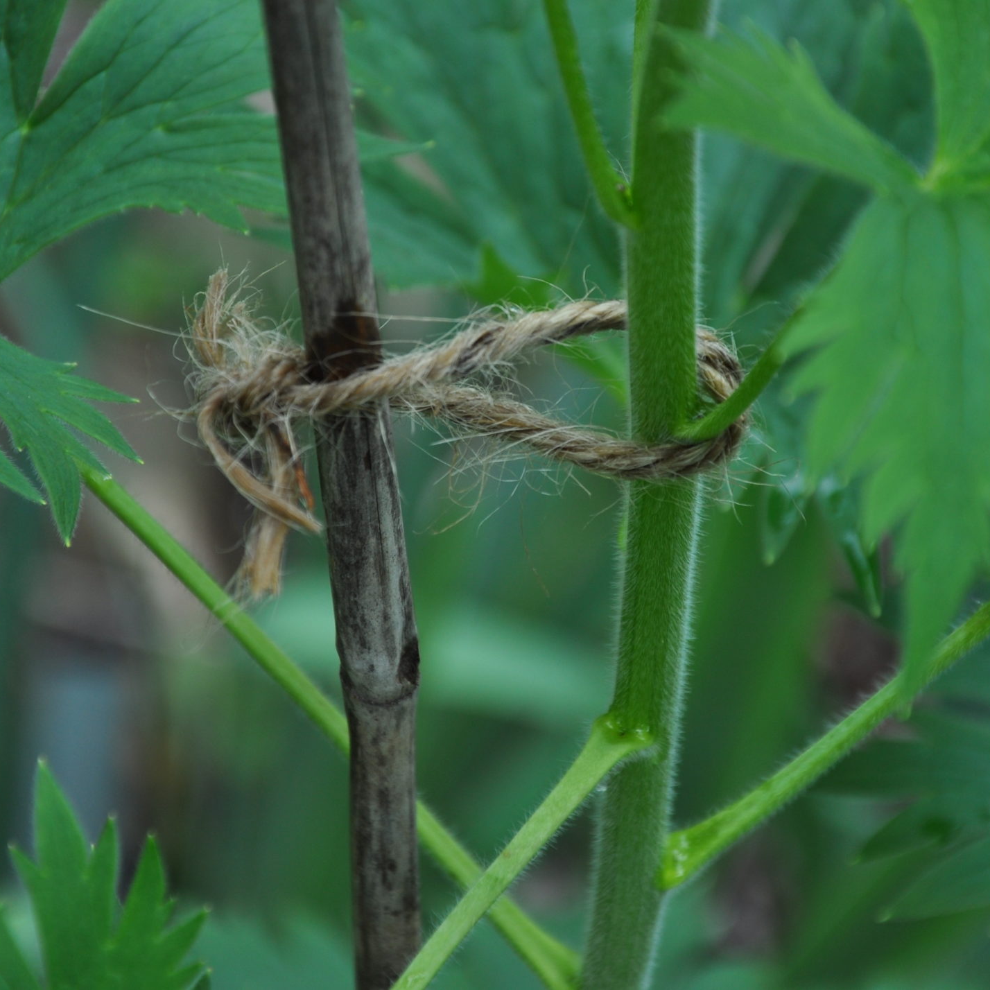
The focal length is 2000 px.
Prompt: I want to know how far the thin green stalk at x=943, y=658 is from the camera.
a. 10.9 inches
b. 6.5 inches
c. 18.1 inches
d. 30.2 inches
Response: a

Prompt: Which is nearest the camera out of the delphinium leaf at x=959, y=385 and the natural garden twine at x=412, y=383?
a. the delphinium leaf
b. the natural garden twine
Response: a

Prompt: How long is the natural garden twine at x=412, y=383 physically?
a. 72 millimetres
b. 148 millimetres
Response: a

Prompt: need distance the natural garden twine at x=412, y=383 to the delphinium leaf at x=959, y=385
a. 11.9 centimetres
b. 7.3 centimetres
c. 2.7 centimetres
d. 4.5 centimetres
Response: b

